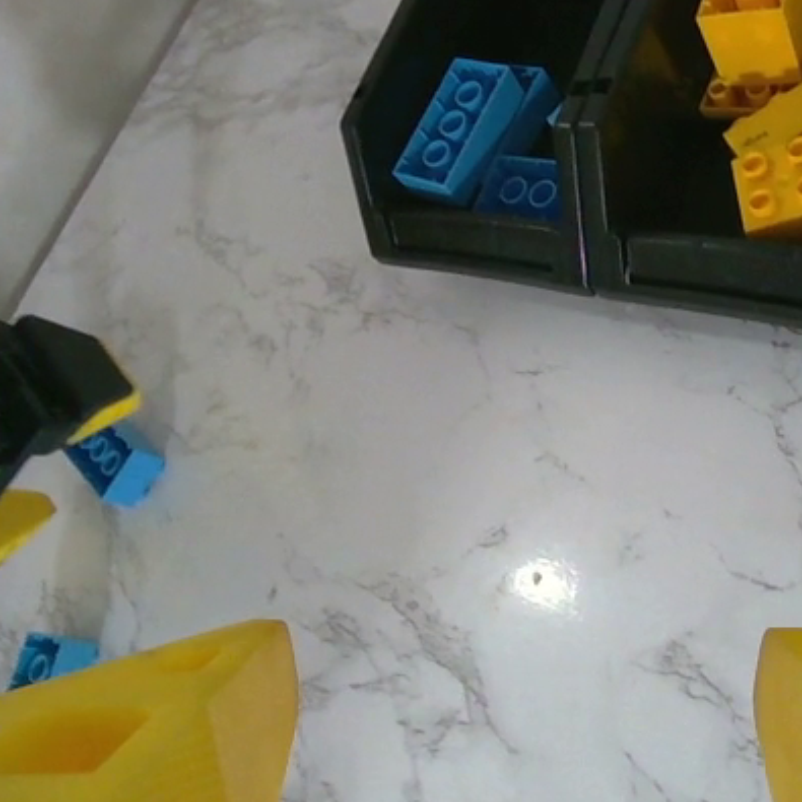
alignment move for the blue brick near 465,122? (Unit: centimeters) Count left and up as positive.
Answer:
(2.9, 1.8)
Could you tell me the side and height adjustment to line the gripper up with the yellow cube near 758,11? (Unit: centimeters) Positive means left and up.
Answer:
(-8.0, 6.6)
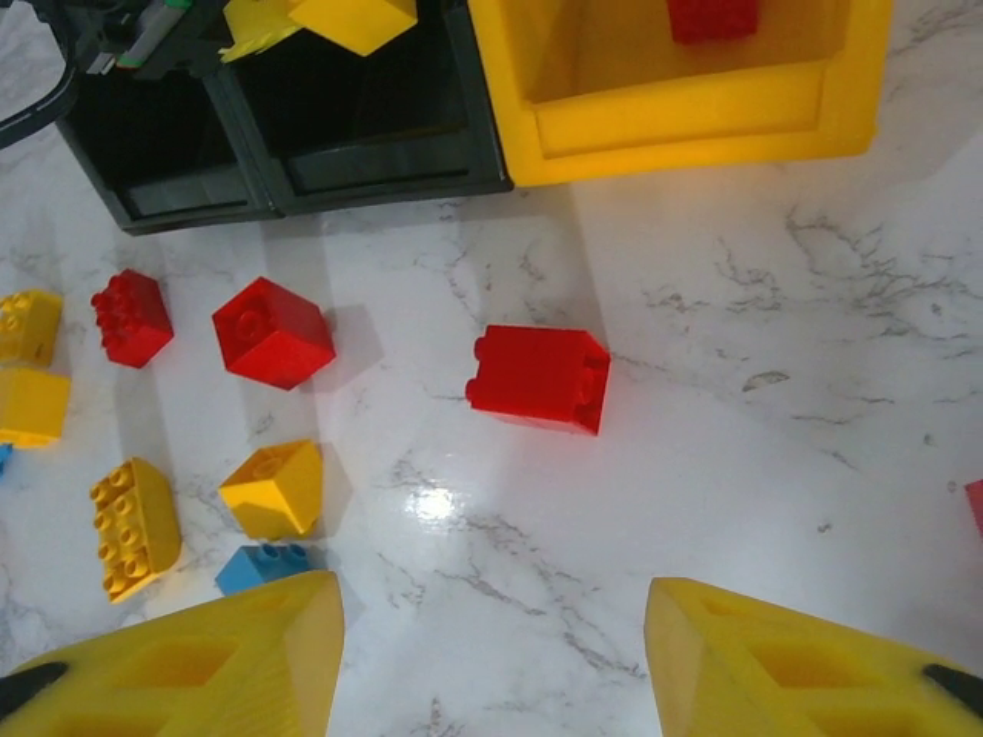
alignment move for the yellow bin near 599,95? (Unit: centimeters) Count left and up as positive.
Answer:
(-3.5, 7.2)
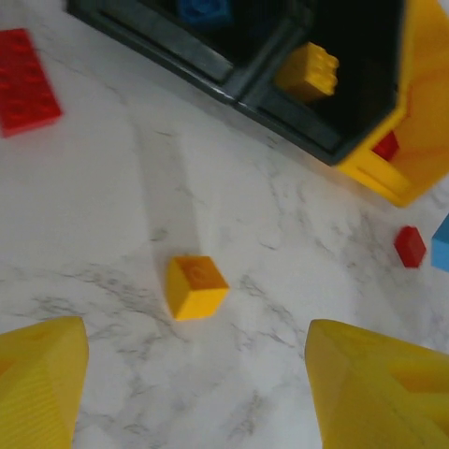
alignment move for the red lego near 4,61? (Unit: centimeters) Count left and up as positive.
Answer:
(9.8, 5.4)
